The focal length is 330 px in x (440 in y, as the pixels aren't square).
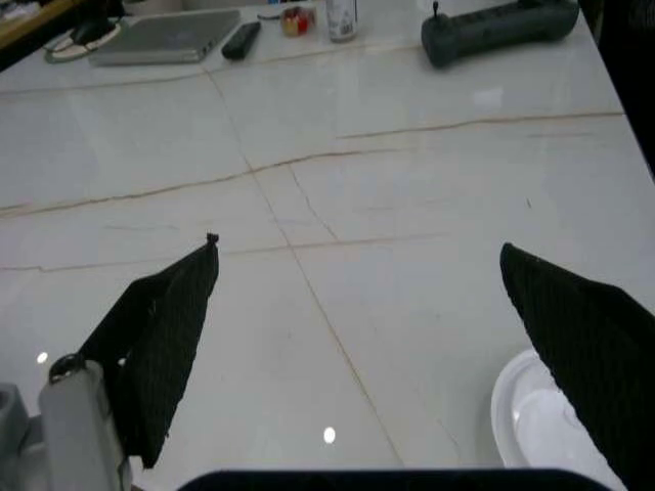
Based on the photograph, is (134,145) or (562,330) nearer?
(562,330)

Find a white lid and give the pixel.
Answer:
(541,419)

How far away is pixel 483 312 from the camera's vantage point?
26.8cm

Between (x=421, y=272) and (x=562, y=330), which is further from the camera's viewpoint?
(x=421, y=272)

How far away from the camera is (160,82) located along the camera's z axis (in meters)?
0.646

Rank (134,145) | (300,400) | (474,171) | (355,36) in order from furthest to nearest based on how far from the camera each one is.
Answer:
(355,36)
(134,145)
(474,171)
(300,400)

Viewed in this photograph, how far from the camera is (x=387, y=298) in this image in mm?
290

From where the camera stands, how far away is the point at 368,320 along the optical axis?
280 mm

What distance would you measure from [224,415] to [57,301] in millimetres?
238

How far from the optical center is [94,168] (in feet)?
1.634

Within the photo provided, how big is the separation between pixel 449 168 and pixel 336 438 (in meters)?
0.256

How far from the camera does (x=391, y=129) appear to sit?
1.427ft

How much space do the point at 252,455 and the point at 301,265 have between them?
0.137 m

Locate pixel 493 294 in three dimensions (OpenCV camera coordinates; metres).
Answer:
(0.141, 0.031, 0.276)

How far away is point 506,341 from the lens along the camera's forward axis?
25.2 centimetres

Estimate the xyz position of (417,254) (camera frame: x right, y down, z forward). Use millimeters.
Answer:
(86, 6, 312)

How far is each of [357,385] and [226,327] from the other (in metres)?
0.125

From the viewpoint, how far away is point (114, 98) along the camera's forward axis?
63.7 cm
